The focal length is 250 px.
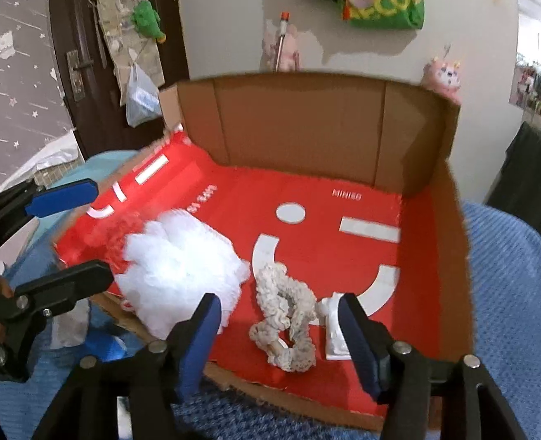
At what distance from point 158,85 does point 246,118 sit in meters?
1.217

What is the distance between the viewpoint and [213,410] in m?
0.134

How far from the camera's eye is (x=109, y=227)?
0.845 feet

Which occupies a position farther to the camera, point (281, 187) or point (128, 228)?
point (281, 187)

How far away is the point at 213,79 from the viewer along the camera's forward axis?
287mm

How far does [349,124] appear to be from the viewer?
259 mm

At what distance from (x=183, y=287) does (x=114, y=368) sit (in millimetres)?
83

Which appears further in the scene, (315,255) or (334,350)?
(315,255)

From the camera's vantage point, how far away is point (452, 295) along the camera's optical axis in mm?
127

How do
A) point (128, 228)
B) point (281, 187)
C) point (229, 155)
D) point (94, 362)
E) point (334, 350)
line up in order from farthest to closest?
1. point (229, 155)
2. point (281, 187)
3. point (128, 228)
4. point (334, 350)
5. point (94, 362)

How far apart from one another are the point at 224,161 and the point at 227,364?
0.287 m

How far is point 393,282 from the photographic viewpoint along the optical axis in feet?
0.641

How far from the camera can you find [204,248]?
161 mm

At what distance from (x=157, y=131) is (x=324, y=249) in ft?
4.599

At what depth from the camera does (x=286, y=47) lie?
0.942 m

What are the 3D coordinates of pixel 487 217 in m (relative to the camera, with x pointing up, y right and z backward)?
(0.009, 0.288, -0.246)

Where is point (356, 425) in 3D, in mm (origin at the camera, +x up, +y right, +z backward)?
(-101, 42, -89)

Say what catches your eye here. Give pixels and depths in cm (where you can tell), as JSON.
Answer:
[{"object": "blue waffle-weave blanket", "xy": [513, 303]}, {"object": "cream crocheted scrunchie", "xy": [284, 323], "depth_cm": 15.7}]
